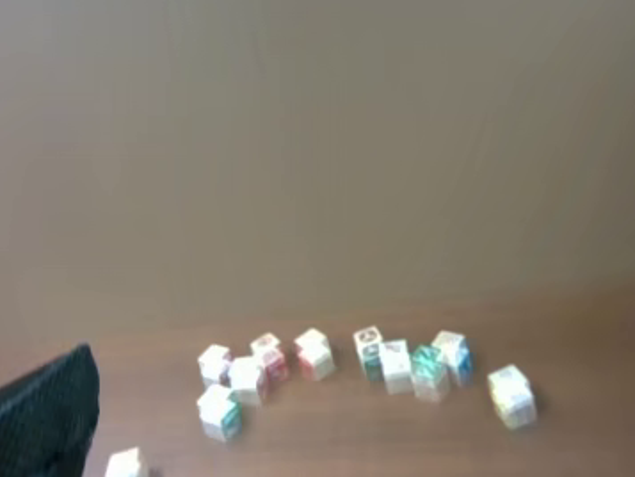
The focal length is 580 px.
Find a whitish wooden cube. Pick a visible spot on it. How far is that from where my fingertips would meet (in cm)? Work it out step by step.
Where the fingertips would meet: pixel (377, 385), depth ≈ 9.5 cm
Whitish wooden cube: pixel (393, 349), depth ≈ 64.4 cm
Ahead = object depth - fingertip depth = 64.4 - 9.5 = 54.9 cm
Right of the fingertips ≈ 1.7 cm
Down from the fingertips ≈ 16.2 cm
Straight-line distance = √(ahead² + right² + down²) = √(54.9² + 1.7² + 16.2²) = 57.3 cm
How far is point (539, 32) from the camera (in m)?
0.63
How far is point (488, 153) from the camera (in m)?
0.69
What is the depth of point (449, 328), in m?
0.71
